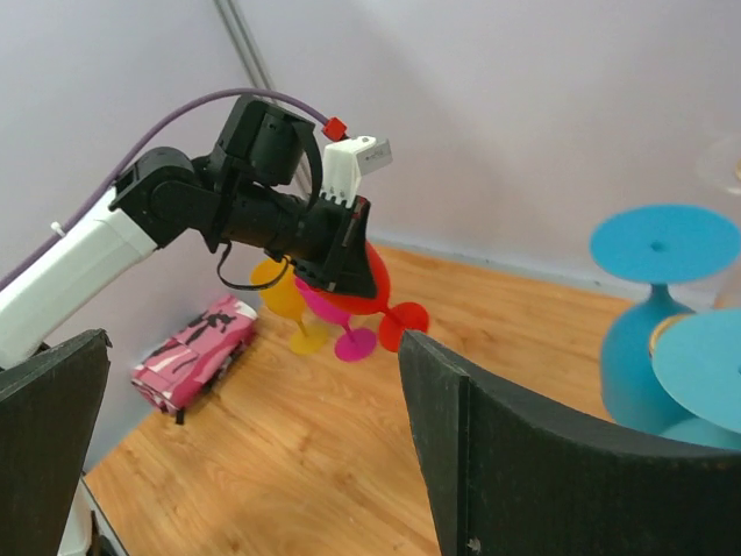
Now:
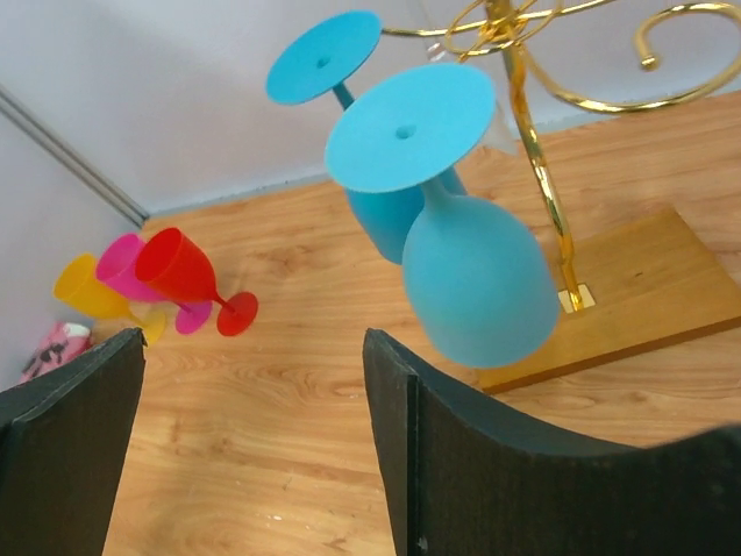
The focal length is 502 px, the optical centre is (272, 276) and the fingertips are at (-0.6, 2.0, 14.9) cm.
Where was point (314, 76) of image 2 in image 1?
[647, 258]
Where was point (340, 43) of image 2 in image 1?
[686, 238]
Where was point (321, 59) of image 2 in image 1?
[658, 242]
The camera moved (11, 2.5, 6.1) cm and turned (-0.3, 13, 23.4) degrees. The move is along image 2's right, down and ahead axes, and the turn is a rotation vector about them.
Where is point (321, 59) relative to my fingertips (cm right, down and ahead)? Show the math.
Same point in image 1: (658, 242)
Lens distortion: small
With the camera's turn undone = (658, 242) rotated by (0.3, -13, -23.4) degrees = (466, 133)
Shift in x = 466 - 321 = 145 px
Pixels from centre = 466 - 272 = 194 px
Depth = (focal length × move right - pixels from centre × move ahead) / shift = (502 × 11 - 194 × 6.1) / 145 = (5522 - 1183.4) / 145 = 4338.6 / 145 = 29.9 cm
Right of the camera = (x - centre x) × depth / focal length = (321 - 272) × 29.9 / 502 = 2.9 cm
Down from the camera = (y - centre y) × depth / focal length = (59 - 276) × 29.9 / 502 = -12.9 cm
From the fingertips = (right, down, depth) - fingertips = (2.9, -12.9, 29.9) - (-0.6, 2.0, 14.9) = (3.5, -14.9, 15.0) cm
Between the fingers? no
